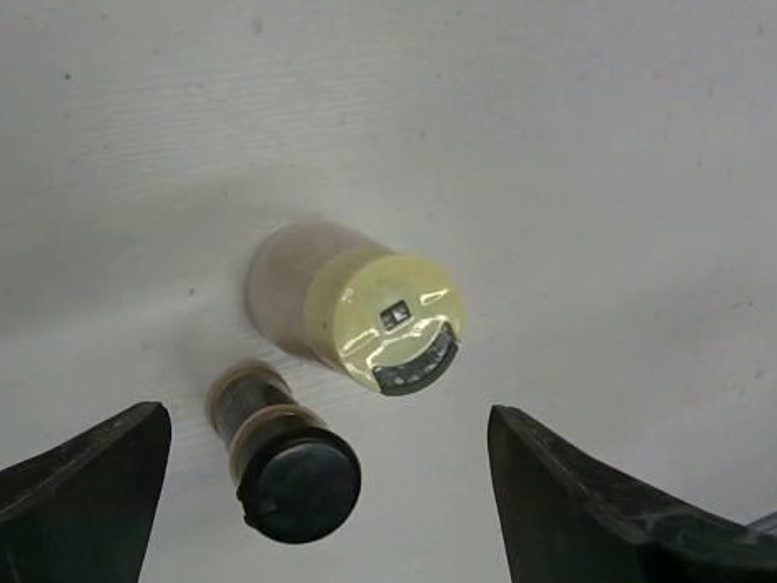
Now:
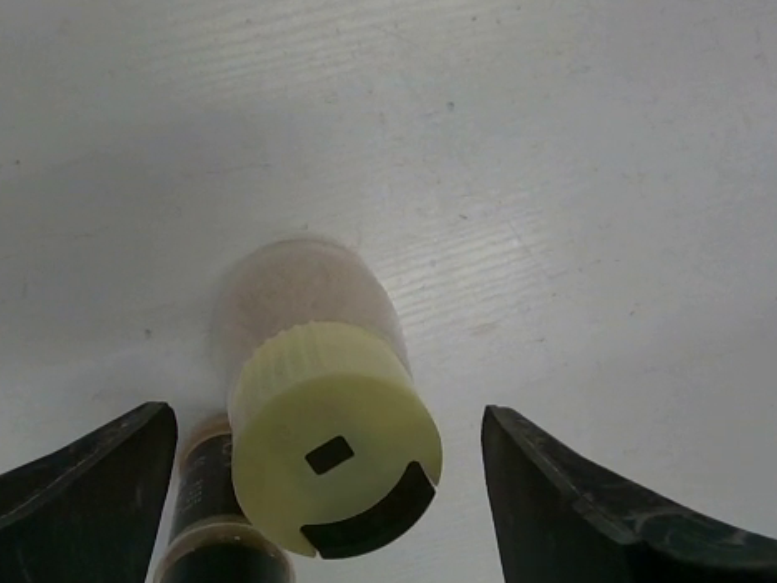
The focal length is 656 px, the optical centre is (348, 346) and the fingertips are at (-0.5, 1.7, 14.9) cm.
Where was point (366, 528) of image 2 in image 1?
[413, 373]
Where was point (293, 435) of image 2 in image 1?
[371, 298]
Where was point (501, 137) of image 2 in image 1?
[455, 159]
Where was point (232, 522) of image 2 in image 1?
[283, 405]
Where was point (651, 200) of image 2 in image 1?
[553, 213]
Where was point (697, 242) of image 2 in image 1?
[584, 245]
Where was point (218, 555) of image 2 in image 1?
[284, 420]
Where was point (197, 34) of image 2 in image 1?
[251, 65]
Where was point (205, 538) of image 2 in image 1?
[264, 418]
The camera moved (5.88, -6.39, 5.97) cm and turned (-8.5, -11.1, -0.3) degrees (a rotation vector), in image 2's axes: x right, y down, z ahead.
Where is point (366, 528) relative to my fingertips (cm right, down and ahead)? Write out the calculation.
In image 1: (413, 373)
Lens distortion: small
With the camera's turn undone = (413, 373) rotated by (8.5, 11.1, 0.3) degrees = (547, 275)
Disparity in y = 275 - 528 = -253 px
Pixels from centre = 275 - 346 = -71 px
Depth = (focal length * move down - pixels from centre * move ahead) / disparity = (656 * (-6.39) - (-71) * 5.97) / (-253) = (-4191.84 - (-423.87)) / (-253) = -3767.97 / (-253) = 14.9 cm
Right of the camera = (x - centre x) * depth / focal length = (366 - 348) * 14.9 / 656 = 0.4 cm
Down from the camera = (y - centre y) * depth / focal length = (528 - 346) * 14.9 / 656 = 4.1 cm
From the fingertips = (right, down, depth) - fingertips = (0.4, 4.1, 14.9) - (-0.5, 1.7, 14.9) = (0.9, 2.4, 0.0) cm
Between the fingers? maybe
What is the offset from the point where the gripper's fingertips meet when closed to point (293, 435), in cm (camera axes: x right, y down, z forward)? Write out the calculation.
In image 1: (371, 298)
Lens distortion: small
With the camera's turn undone = (371, 298) rotated by (8.5, 11.1, 0.3) degrees = (504, 196)
Disparity in y = 196 - 435 = -239 px
Pixels from centre = 196 - 346 = -150 px
Depth = (focal length * move down - pixels from centre * move ahead) / disparity = (656 * (-6.39) - (-150) * 5.97) / (-239) = (-4191.84 - (-895.5)) / (-239) = -3296.34 / (-239) = 13.8 cm
Right of the camera = (x - centre x) * depth / focal length = (293 - 348) * 13.8 / 656 = -1.2 cm
Down from the camera = (y - centre y) * depth / focal length = (435 - 346) * 13.8 / 656 = 1.9 cm
From the fingertips = (right, down, depth) - fingertips = (-1.2, 1.9, 13.8) - (-0.5, 1.7, 14.9) = (-0.7, 0.2, -1.1) cm
Between the fingers? yes
